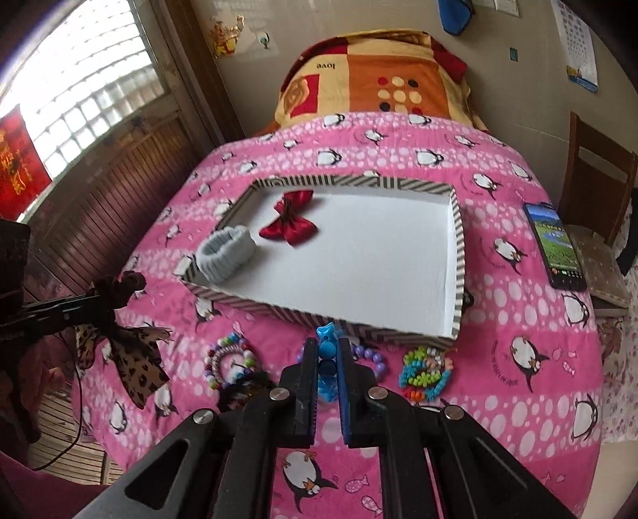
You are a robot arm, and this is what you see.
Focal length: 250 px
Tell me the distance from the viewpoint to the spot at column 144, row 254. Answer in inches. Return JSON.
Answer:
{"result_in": 16.6}
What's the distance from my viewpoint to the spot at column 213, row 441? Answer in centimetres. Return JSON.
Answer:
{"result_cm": 5.7}
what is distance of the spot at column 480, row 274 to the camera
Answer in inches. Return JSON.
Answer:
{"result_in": 9.6}
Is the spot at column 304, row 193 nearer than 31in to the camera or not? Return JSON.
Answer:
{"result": true}
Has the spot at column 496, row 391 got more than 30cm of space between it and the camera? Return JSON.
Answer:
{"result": false}
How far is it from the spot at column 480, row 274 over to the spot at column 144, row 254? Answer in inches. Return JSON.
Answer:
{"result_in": 23.2}
